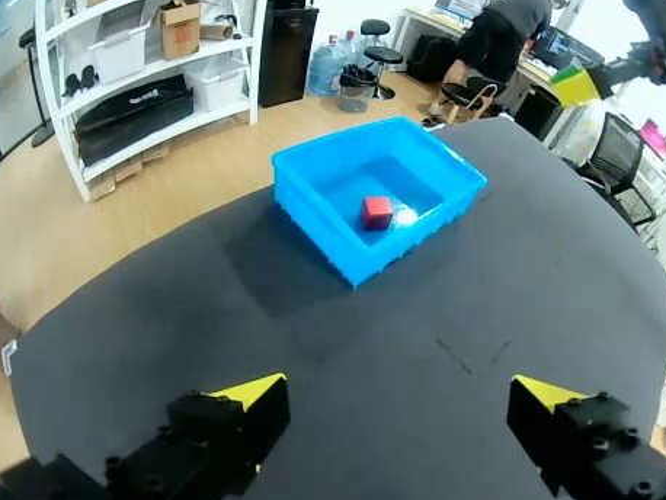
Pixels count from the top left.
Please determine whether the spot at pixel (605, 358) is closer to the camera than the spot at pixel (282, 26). yes
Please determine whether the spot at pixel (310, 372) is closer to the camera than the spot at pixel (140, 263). yes
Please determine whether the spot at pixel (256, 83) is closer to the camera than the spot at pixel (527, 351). no
